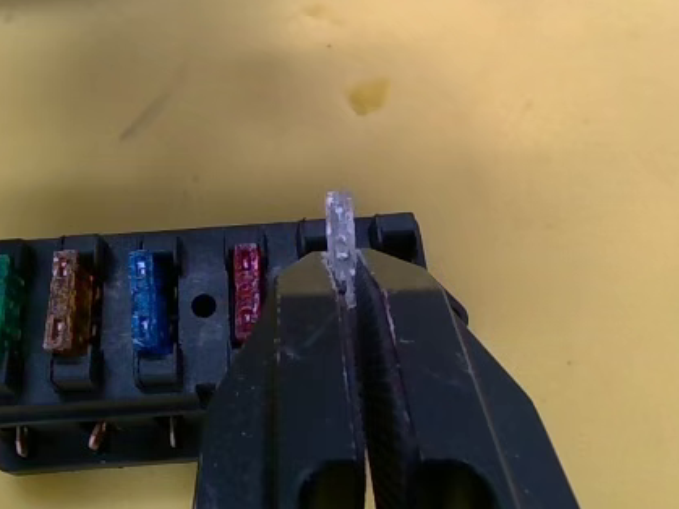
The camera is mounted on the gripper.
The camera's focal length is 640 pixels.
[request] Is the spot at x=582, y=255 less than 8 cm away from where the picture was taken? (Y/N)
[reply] N
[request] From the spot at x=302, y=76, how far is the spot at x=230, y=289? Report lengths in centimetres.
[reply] about 8.1 cm
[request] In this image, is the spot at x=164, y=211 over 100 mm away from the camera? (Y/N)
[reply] Y
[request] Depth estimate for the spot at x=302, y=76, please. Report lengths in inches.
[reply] about 7.0 in
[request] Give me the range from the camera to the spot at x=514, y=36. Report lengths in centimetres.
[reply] about 18.5 cm
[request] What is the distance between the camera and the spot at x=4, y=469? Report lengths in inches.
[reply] about 4.8 in
